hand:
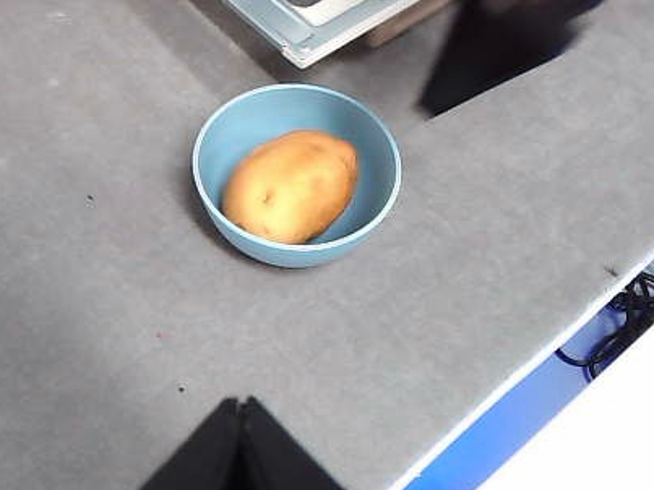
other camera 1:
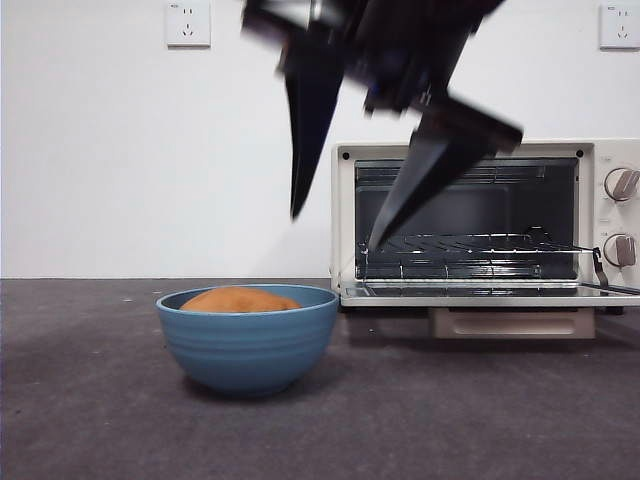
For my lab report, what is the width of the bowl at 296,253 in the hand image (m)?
0.120 m
